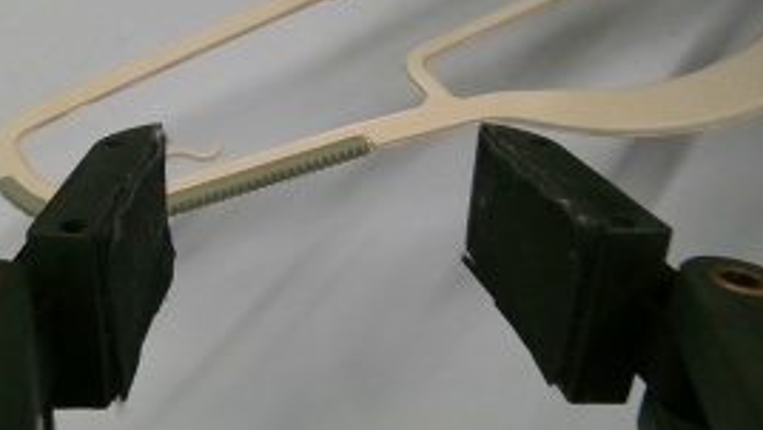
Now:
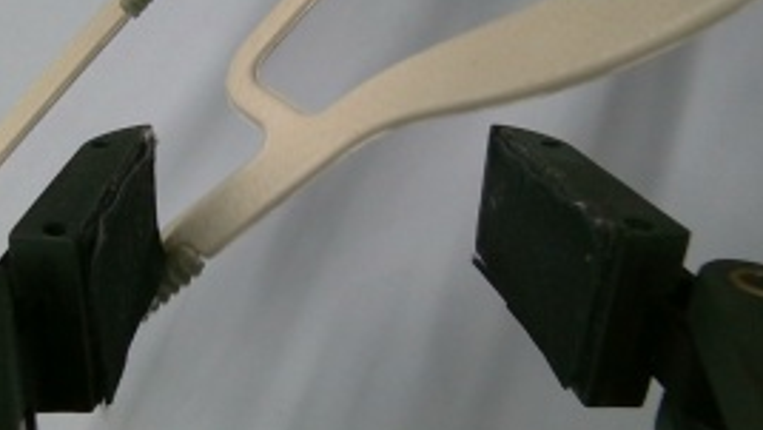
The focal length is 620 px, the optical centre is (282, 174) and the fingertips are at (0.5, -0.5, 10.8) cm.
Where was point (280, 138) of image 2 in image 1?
[433, 104]
